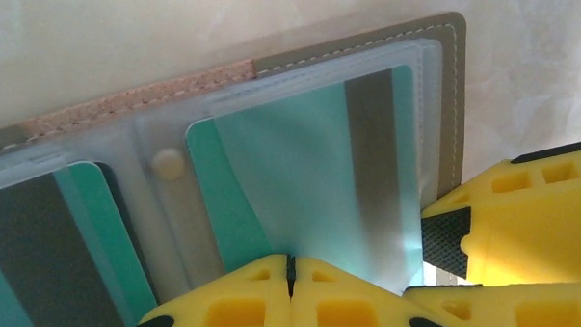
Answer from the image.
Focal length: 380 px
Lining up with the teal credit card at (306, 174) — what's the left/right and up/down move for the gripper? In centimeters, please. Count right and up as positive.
0, 3
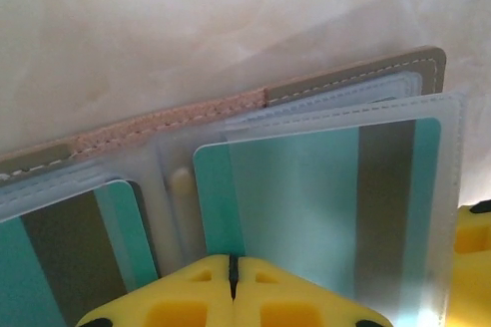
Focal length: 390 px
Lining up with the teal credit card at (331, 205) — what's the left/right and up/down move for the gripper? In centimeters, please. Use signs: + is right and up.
2, 2
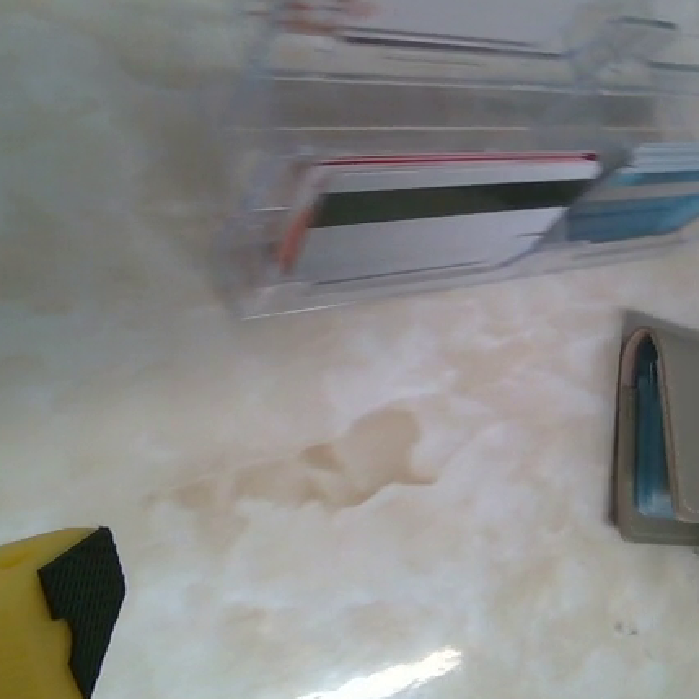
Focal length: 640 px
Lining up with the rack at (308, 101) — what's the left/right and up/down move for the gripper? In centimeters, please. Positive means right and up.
-3, 5
